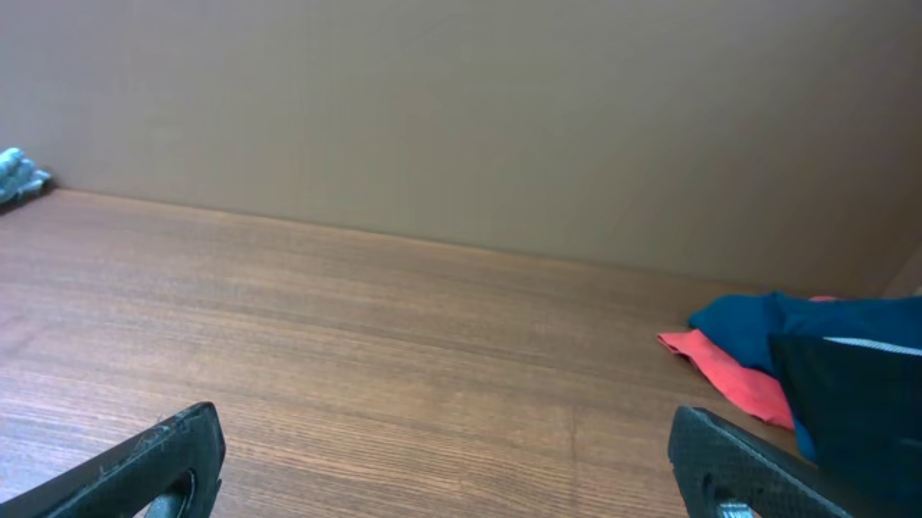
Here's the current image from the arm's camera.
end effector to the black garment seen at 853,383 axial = 8.4 inches
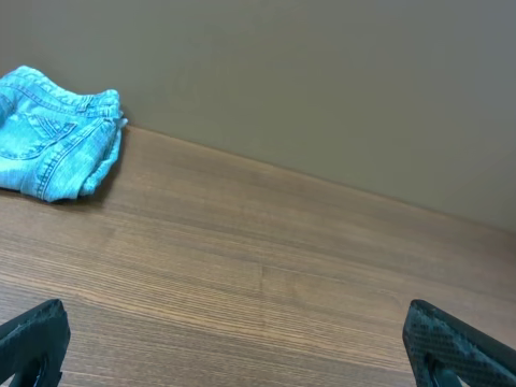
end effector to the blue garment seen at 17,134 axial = 13.5 inches
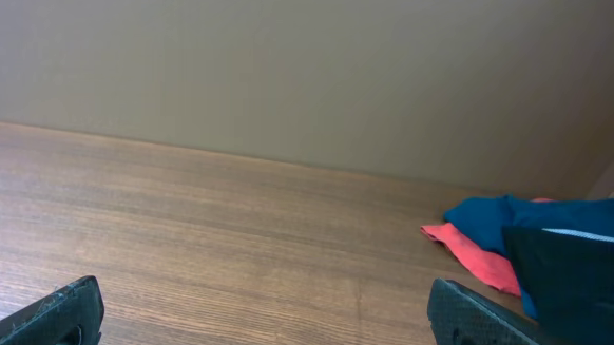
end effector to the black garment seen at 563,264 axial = 8.3 inches
